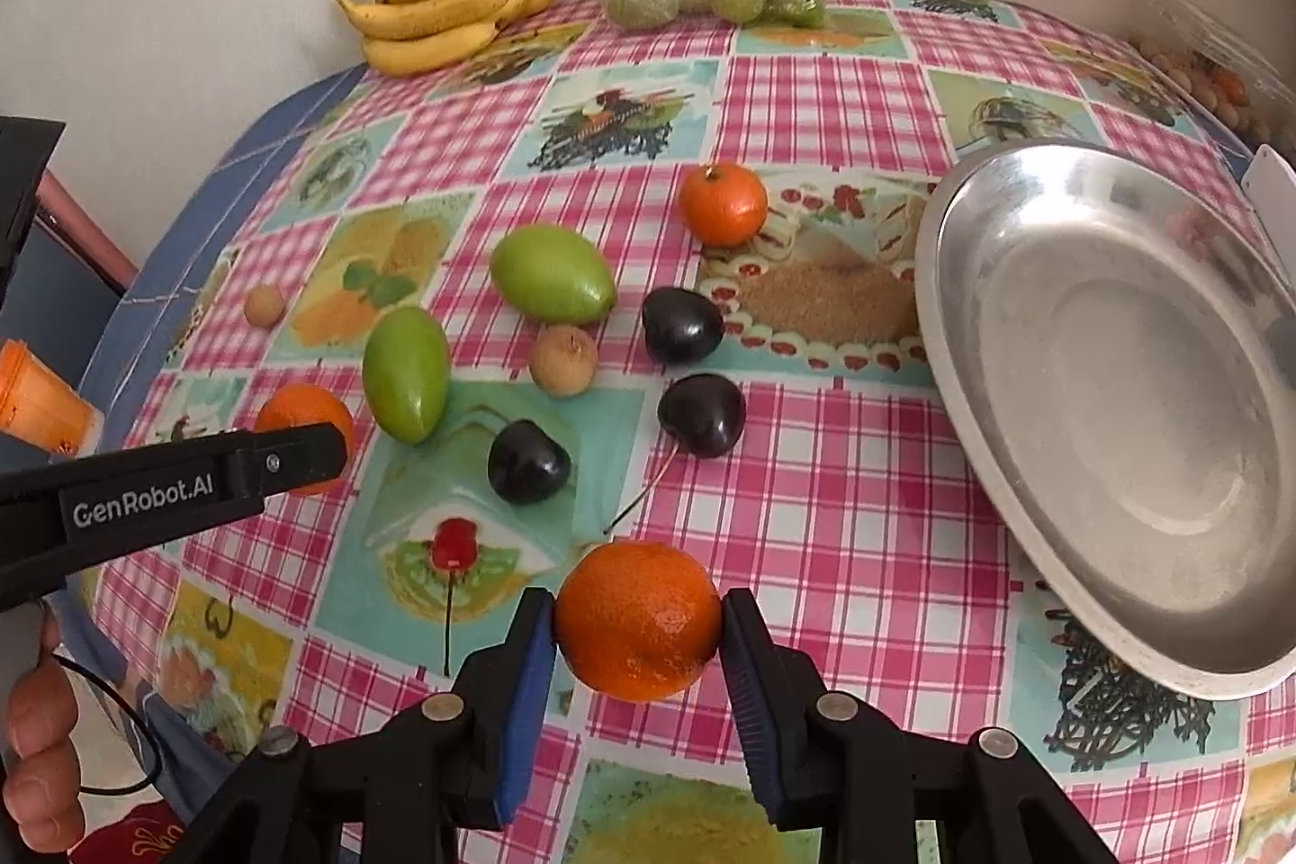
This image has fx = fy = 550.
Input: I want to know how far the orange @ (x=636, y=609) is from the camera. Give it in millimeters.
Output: approximately 105 mm
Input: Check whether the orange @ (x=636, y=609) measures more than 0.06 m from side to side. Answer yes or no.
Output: no
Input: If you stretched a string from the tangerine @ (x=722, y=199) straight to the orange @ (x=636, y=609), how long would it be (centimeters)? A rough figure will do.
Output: approximately 16 cm
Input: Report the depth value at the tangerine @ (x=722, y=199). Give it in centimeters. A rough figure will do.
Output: approximately 19 cm
